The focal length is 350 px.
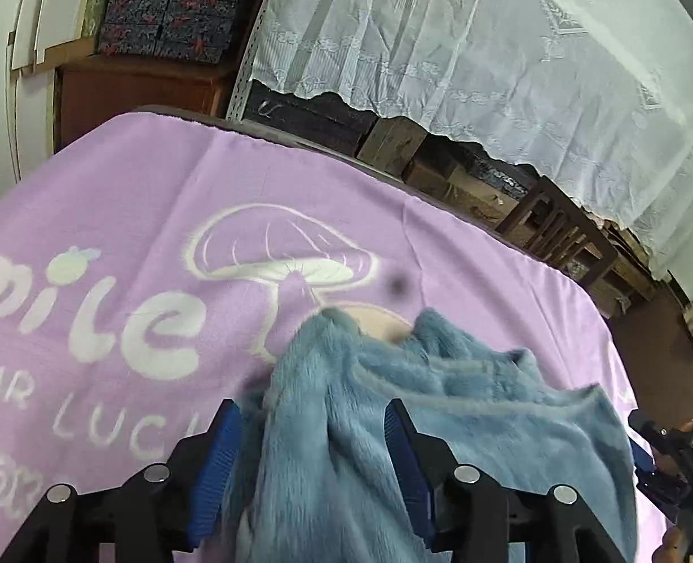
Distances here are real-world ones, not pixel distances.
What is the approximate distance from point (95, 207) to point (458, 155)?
1.062 m

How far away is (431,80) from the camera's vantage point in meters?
0.808

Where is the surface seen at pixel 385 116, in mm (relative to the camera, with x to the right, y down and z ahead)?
(116, -462, 887)

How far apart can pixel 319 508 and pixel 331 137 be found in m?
1.066

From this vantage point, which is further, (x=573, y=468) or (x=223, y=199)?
(x=223, y=199)

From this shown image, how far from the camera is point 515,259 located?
0.488 metres

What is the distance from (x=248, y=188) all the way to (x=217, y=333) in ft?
0.585

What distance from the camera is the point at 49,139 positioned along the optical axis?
818 mm

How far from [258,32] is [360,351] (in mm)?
933

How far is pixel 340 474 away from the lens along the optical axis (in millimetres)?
131

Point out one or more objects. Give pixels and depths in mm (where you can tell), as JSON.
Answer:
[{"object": "white lace cloth", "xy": [481, 38]}, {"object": "fluffy blue garment", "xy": [425, 416], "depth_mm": 175}, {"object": "purple blanket", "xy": [87, 218], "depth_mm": 213}]

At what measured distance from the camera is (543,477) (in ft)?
0.555

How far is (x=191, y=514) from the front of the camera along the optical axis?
0.058 m

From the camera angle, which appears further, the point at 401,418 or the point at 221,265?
the point at 221,265

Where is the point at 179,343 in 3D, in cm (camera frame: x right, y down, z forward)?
(-9.6, 3.5, 17.9)

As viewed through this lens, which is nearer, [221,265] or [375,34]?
[221,265]

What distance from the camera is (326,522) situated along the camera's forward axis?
0.109 m

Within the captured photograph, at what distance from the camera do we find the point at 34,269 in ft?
0.529
